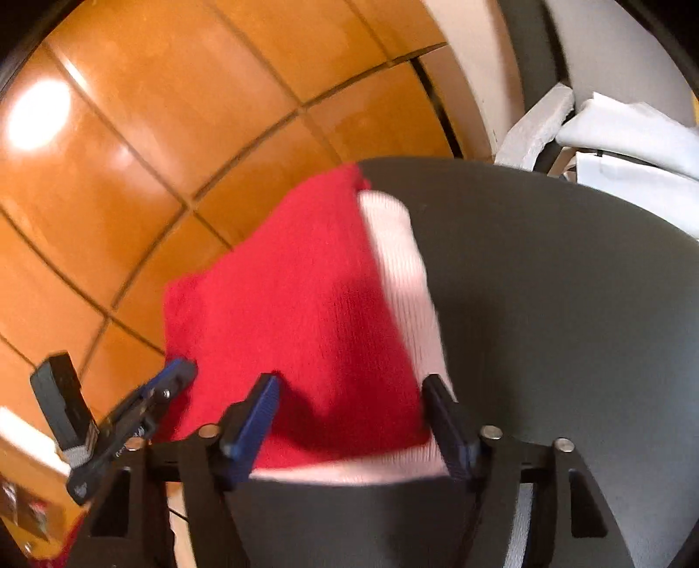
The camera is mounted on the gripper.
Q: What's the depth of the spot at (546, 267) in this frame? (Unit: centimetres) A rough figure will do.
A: 17
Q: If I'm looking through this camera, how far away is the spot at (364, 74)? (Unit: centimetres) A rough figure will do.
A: 55
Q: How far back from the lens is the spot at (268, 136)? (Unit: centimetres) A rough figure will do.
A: 54
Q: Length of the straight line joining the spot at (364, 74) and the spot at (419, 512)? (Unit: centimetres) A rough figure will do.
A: 89
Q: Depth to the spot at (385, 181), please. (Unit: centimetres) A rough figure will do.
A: 40
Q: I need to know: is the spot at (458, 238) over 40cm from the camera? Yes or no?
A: no
